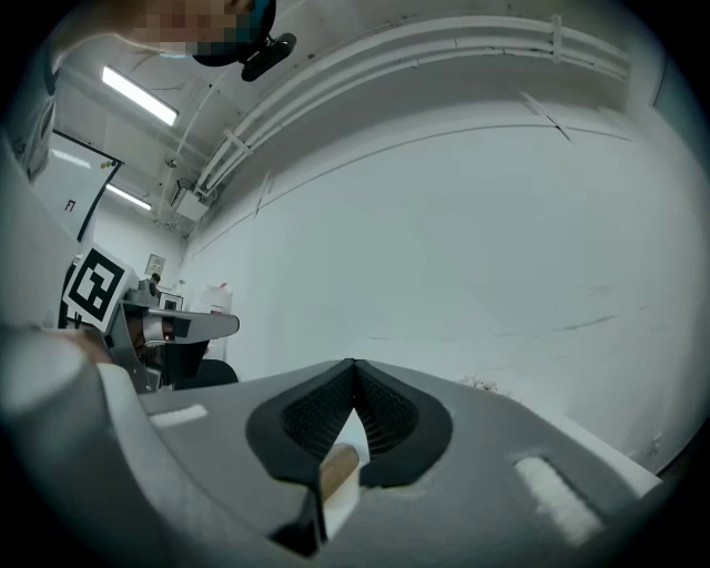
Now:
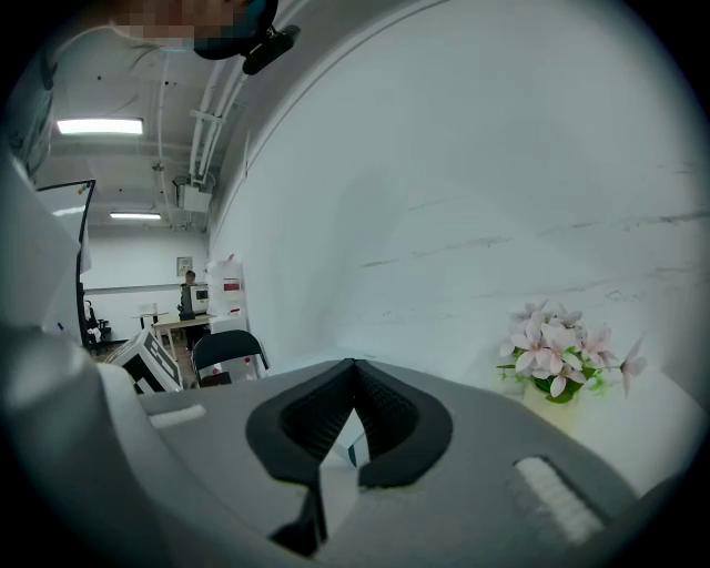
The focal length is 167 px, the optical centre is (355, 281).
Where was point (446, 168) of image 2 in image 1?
[432, 288]
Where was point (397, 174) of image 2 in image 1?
[400, 282]
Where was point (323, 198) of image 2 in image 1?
[340, 276]
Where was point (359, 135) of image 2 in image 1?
[378, 240]
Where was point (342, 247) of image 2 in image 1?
[350, 320]
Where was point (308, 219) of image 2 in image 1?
[323, 287]
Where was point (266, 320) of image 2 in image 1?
[253, 357]
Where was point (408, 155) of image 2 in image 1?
[410, 271]
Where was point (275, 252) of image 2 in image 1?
[280, 301]
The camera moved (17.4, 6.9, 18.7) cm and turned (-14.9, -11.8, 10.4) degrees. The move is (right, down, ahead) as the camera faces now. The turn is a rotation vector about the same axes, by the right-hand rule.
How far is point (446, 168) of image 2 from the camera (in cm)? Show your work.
Match in image 1: (432, 288)
Lens distortion: too large to triangulate
Depth ~ 29.1 cm
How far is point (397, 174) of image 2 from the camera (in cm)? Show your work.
Match in image 1: (400, 282)
Lens distortion: too large to triangulate
Depth ~ 36.5 cm
